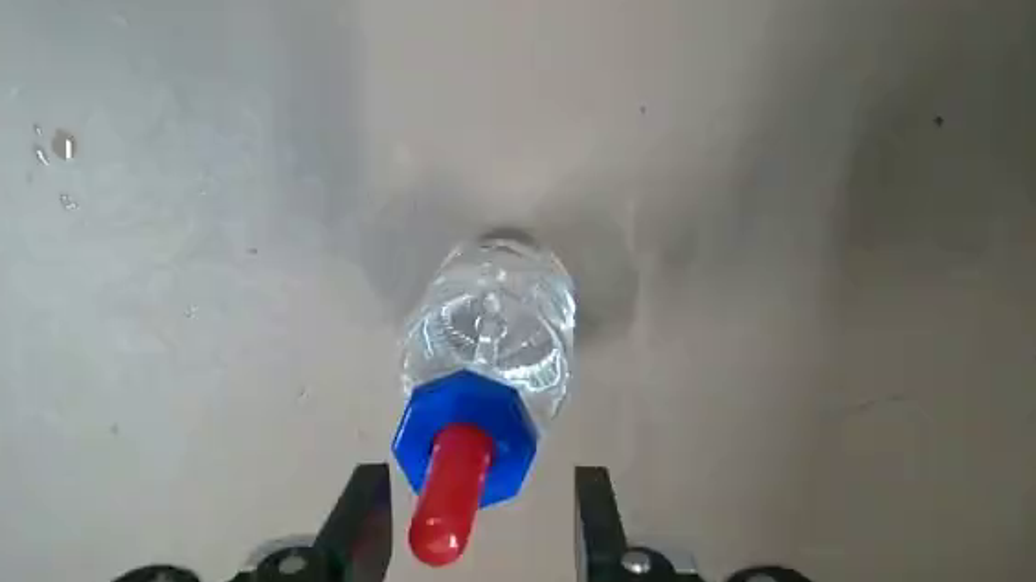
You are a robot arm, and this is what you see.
1. what length is the red dropper bulb at (461, 448)
3.5 cm
2. Can you estimate how wide the red dropper bulb at (461, 448) actually is?
1.3 cm
3. How far is the red dropper bulb at (461, 448) from where the picture was taken?
16.8 cm
